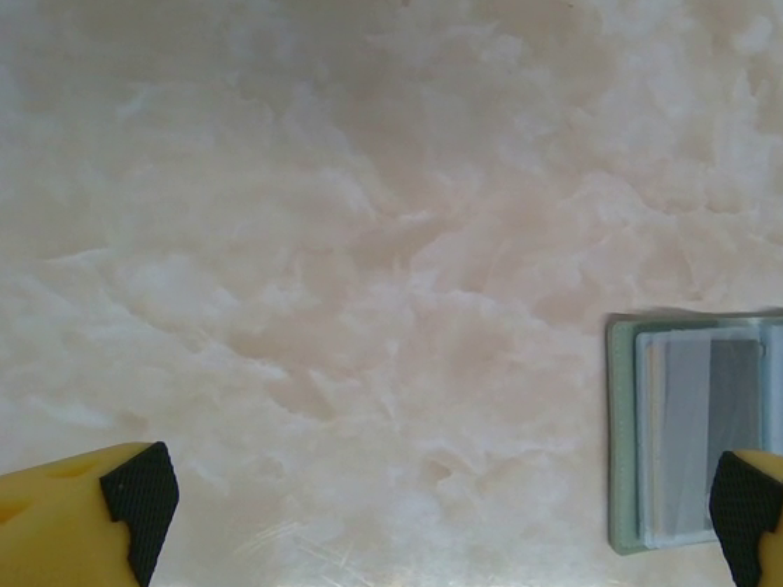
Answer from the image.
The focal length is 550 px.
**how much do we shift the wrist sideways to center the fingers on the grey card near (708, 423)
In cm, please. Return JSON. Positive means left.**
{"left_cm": -12.2}

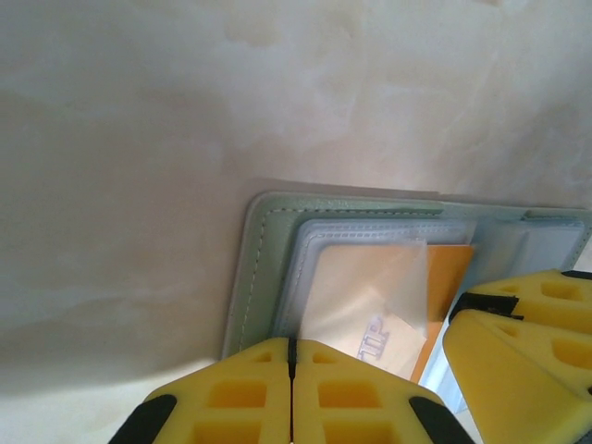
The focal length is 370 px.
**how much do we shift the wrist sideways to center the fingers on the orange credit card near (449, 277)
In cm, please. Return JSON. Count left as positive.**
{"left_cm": -4.9}

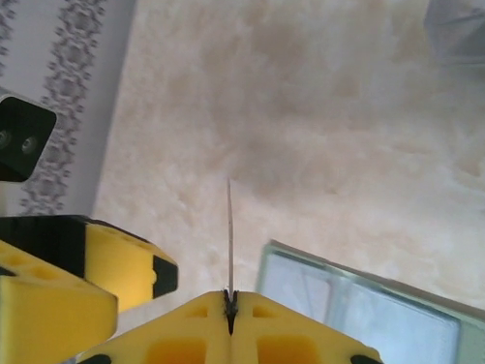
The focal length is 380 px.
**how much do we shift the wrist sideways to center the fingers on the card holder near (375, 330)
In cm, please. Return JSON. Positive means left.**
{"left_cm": -8.0}

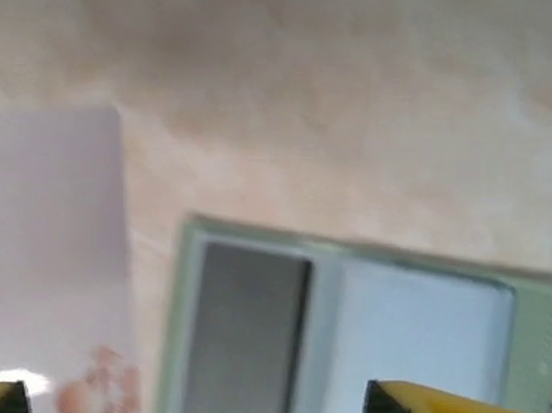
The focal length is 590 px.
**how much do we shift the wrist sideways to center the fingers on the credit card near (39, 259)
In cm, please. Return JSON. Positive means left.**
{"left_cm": 3.8}

